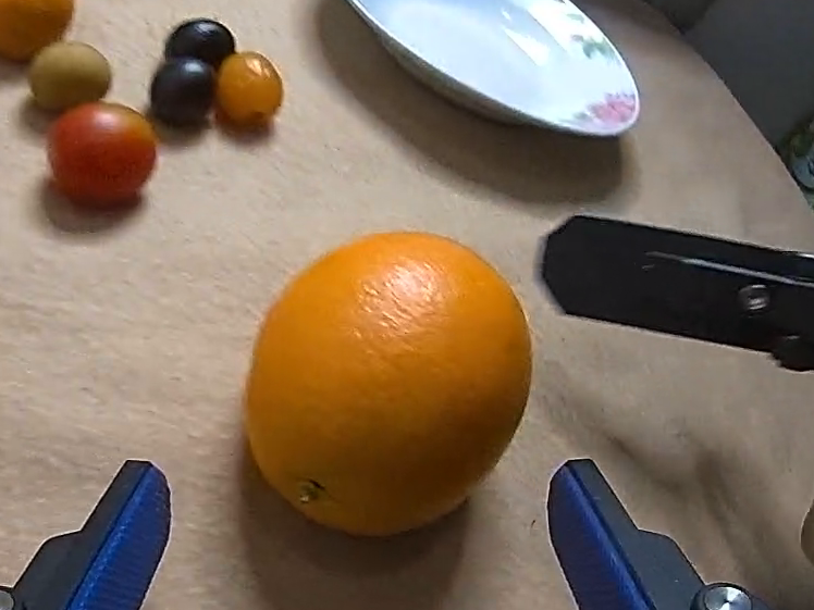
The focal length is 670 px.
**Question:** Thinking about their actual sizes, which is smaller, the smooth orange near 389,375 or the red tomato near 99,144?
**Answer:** red tomato

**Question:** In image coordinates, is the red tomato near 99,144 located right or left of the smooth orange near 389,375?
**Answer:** left

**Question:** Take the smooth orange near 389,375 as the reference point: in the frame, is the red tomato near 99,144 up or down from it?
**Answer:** up

